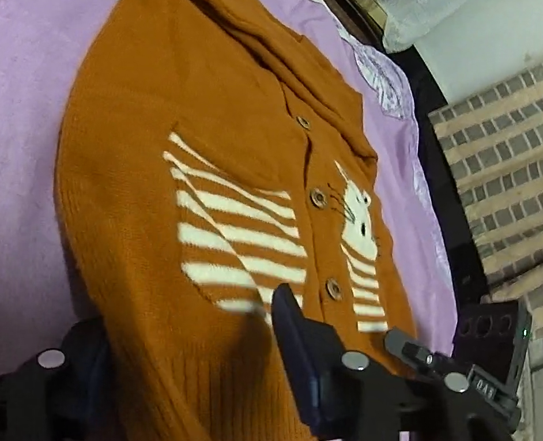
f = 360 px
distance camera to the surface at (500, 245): 75.2cm
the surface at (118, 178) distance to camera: 10.2cm
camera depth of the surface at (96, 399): 6.4cm
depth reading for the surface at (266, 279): 15.0cm
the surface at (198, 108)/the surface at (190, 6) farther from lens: the surface at (190, 6)
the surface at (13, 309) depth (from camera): 7.3cm
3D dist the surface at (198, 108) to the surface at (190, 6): 8.8cm
